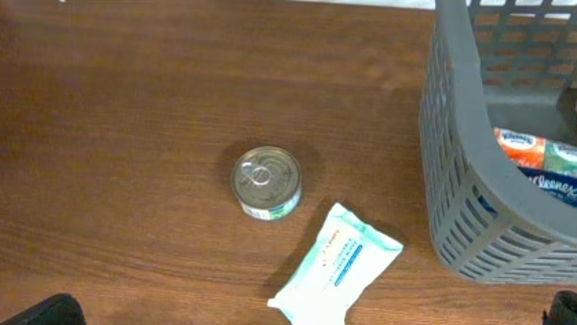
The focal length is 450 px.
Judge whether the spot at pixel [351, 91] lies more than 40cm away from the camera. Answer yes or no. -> Yes.
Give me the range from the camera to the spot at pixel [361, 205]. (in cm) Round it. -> 50cm.
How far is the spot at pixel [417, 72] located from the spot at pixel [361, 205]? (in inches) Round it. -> 8in.
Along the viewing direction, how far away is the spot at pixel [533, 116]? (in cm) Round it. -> 51cm.
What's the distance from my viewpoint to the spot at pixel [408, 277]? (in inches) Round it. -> 18in.
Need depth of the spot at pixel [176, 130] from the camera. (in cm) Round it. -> 56cm.
